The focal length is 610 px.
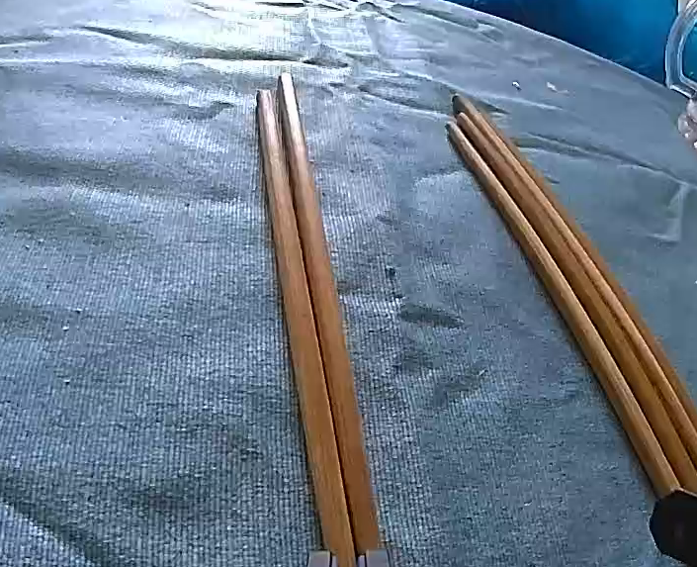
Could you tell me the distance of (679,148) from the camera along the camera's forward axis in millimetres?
402

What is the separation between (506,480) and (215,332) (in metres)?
0.089

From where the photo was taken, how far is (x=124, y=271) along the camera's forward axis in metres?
0.170

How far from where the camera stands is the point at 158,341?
155mm

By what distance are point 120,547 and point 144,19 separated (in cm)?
28.6

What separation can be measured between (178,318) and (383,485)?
7.1 centimetres

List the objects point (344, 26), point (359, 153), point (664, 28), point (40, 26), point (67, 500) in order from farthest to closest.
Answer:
point (664, 28)
point (344, 26)
point (40, 26)
point (359, 153)
point (67, 500)

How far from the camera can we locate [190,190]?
0.670 ft

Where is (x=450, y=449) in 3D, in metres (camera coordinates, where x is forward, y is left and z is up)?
(0.156, -0.027, -0.044)

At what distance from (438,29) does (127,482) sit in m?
0.375

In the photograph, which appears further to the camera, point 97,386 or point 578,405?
point 578,405

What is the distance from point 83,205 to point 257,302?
69 millimetres

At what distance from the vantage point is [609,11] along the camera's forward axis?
60.2cm

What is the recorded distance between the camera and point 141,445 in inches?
5.22

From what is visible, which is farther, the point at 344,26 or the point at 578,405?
the point at 344,26

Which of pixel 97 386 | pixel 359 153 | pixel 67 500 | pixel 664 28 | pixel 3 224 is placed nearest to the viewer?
pixel 67 500

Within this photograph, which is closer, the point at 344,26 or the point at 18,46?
the point at 18,46

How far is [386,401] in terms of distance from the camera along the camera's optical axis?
16.2 centimetres

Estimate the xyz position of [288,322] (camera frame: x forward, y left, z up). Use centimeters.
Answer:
(17.0, 1.7, -1.1)

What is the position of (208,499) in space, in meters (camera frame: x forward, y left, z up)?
(0.128, 0.032, -0.048)

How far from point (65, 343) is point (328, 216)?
0.101 m

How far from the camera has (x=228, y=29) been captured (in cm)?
31.4

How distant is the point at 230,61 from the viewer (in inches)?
11.12
